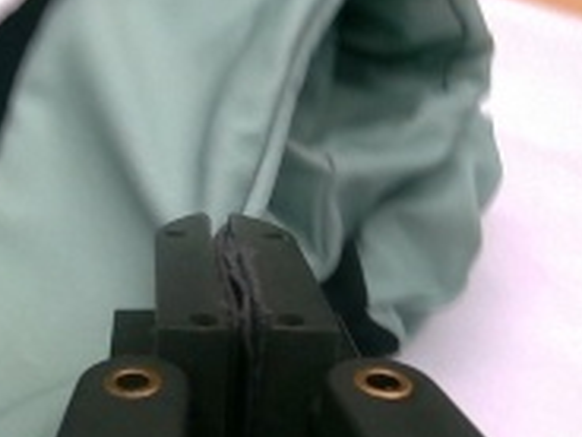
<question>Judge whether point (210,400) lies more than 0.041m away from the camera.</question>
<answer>Yes</answer>
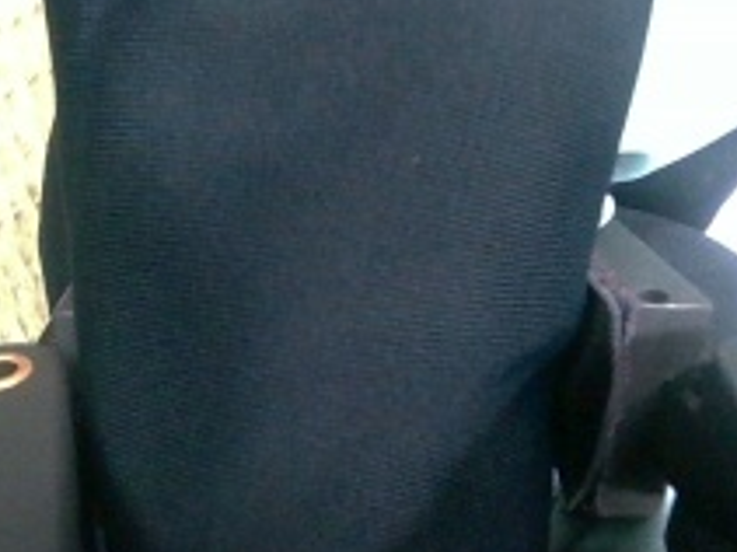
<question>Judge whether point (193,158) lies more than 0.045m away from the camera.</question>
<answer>Yes</answer>
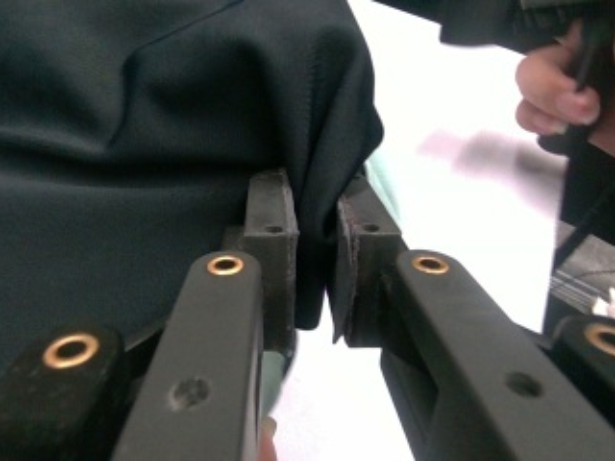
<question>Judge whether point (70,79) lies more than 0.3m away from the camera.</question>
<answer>No</answer>
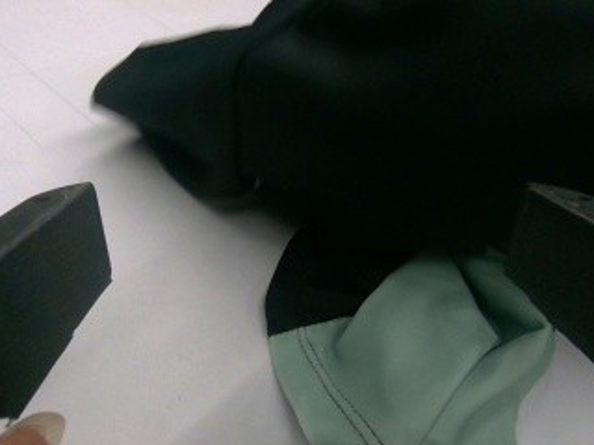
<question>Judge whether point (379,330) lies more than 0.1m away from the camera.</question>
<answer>Yes</answer>
